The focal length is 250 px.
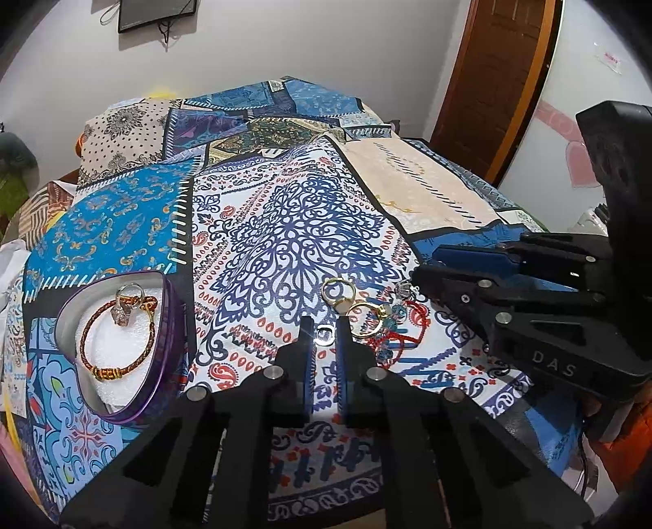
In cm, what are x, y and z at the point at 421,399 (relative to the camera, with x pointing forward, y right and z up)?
(6.7, 3.0, -4.4)

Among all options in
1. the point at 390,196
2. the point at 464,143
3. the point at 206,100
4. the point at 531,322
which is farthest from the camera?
the point at 464,143

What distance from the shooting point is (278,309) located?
4.84 inches

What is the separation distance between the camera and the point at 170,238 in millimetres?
189

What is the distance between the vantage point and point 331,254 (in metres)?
0.148

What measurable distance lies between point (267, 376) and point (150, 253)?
17.2 centimetres

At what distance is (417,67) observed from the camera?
138.6 cm

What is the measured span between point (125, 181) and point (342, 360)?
0.359 meters

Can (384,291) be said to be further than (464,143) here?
No

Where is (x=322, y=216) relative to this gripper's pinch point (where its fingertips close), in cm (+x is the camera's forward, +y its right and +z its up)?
(3.7, -0.3, 6.6)

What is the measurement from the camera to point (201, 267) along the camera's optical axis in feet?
0.589

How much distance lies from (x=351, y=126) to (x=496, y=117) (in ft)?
4.787

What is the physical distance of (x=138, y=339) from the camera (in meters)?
0.110

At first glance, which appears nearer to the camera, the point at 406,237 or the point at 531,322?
the point at 531,322

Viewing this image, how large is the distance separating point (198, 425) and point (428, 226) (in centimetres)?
18.7

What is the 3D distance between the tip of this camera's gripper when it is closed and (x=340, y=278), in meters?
0.028

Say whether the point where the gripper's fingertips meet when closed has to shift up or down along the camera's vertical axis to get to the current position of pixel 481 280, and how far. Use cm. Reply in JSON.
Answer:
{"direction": "up", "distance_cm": 2.6}

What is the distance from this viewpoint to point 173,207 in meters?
0.206

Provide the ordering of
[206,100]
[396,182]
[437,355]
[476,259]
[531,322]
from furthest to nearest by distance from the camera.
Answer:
[206,100], [396,182], [476,259], [437,355], [531,322]

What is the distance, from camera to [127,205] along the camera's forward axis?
20.6cm

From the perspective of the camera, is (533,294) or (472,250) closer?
(533,294)

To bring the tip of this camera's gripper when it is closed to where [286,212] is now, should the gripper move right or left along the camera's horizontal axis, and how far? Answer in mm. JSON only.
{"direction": "left", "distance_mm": 28}

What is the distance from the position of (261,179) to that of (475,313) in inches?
9.05

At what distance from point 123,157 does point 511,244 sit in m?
0.599

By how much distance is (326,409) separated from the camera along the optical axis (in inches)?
3.53

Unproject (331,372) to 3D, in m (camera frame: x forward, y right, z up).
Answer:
(0.104, 0.002, -0.049)

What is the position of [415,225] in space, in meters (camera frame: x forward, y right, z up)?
(0.179, 0.066, 0.028)
